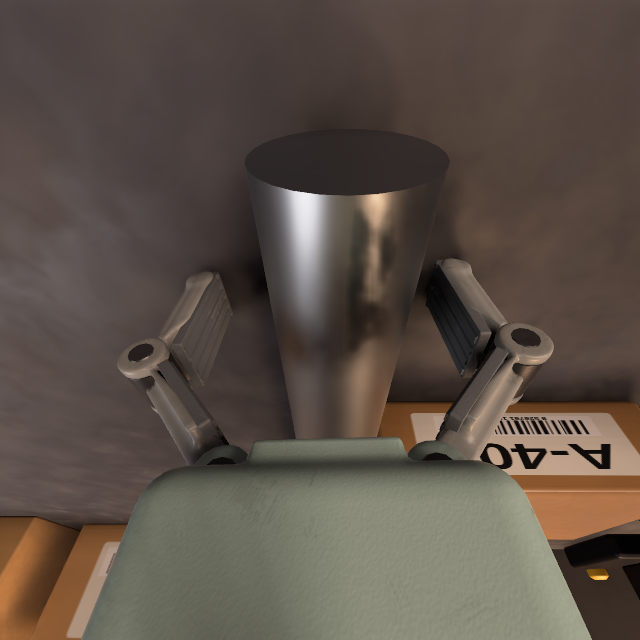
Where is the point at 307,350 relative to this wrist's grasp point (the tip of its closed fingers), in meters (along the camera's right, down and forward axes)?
(-0.007, 0.024, -0.041)

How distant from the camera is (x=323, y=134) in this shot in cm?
8.8

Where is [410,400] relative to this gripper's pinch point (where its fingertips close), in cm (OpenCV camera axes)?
(6.0, 7.0, 7.2)

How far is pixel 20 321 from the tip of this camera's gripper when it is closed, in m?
0.161

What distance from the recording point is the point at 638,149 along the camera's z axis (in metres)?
0.096

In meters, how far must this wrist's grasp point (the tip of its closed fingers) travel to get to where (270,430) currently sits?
0.156

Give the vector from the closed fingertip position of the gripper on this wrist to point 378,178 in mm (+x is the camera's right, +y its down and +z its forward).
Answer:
(9, -16, -73)

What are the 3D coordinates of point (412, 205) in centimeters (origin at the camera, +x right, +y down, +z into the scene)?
(1.9, -2.4, 6.2)

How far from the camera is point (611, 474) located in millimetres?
169

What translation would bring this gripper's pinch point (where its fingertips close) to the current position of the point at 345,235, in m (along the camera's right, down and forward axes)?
(0.002, -0.004, -0.073)

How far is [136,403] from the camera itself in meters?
0.214

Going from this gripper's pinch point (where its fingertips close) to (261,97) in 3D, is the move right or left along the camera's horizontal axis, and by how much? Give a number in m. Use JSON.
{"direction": "left", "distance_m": 0.020}

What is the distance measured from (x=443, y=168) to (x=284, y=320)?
0.190 feet

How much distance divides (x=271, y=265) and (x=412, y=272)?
3.8 cm

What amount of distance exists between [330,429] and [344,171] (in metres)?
0.103

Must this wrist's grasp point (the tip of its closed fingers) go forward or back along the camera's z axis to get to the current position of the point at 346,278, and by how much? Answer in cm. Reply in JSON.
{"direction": "back", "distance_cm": 6.4}

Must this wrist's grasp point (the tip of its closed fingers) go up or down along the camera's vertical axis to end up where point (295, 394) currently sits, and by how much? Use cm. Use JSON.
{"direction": "down", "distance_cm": 4.5}

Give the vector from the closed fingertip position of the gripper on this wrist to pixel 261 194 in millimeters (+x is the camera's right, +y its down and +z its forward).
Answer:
(-16, -14, -69)

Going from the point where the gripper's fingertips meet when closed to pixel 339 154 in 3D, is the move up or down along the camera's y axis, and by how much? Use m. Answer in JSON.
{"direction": "up", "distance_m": 0.027}

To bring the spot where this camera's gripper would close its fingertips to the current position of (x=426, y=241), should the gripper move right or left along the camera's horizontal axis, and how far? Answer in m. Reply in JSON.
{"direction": "right", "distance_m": 0.024}
